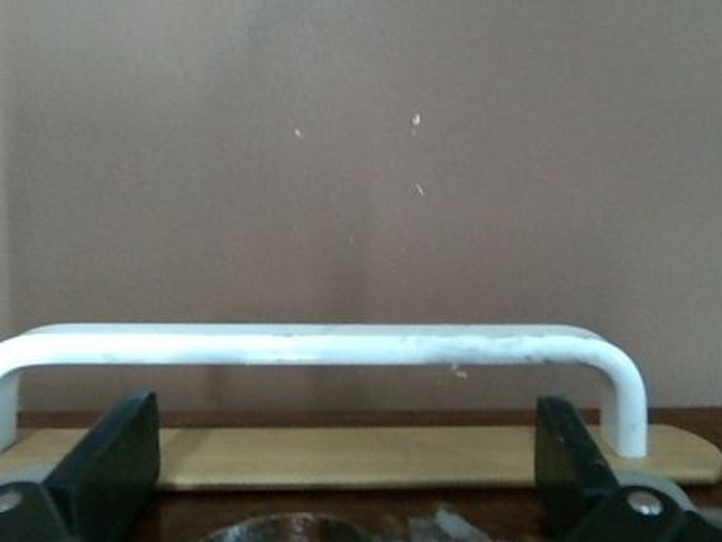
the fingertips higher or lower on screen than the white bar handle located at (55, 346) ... Lower.
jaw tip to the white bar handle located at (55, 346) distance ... 8 centimetres.
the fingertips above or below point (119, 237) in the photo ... Below.
